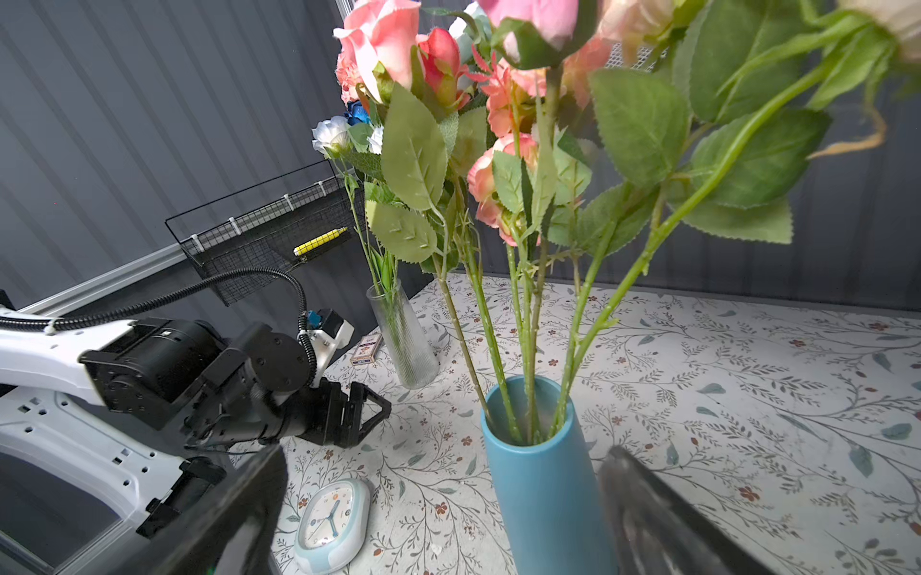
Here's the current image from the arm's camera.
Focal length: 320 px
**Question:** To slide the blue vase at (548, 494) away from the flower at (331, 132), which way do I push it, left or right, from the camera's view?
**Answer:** right

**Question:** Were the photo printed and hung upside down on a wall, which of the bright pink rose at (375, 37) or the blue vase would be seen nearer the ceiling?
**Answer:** the blue vase

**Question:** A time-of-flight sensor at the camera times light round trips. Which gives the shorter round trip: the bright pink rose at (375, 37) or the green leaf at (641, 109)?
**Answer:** the green leaf

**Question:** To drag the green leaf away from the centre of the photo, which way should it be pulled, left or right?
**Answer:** right

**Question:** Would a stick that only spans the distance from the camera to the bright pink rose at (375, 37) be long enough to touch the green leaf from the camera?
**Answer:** yes

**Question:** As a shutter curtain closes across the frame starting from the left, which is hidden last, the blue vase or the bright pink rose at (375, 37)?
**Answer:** the blue vase

